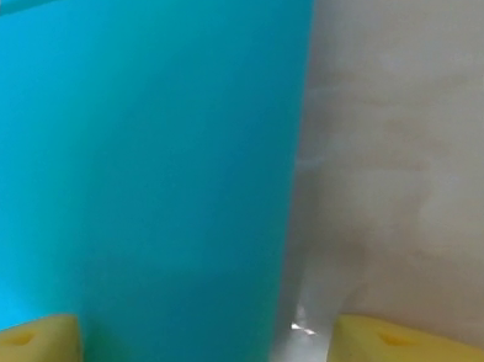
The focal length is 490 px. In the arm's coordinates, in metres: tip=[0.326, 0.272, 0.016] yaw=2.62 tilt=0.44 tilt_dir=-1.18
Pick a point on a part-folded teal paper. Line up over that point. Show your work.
Part-folded teal paper: pixel (97, 136)
Going straight down, the gripper lands at: (218, 323)
Offset right in the image: about -0.026 m
Offset up in the image: about 0.037 m
Image right, in the arm's axes = (cos(yaw), sin(yaw)) = (cos(2.62), sin(2.62)) = (-0.867, 0.498)
Image up, in the arm's axes = (-sin(yaw), cos(yaw)) = (-0.498, -0.867)
Move = offset right * image right + offset up * image up = -0.026 * (-0.867, 0.498) + 0.037 * (-0.498, -0.867) = (0.004, -0.045) m
Goal = tip + move = (0.326, 0.272) + (0.004, -0.045) = (0.330, 0.227) m
Distance to move = sqrt(0.004^2 + (-0.045)^2) = 0.045 m
Lined up already (within 0.02 m)? 0.045 >= 0.02, so no
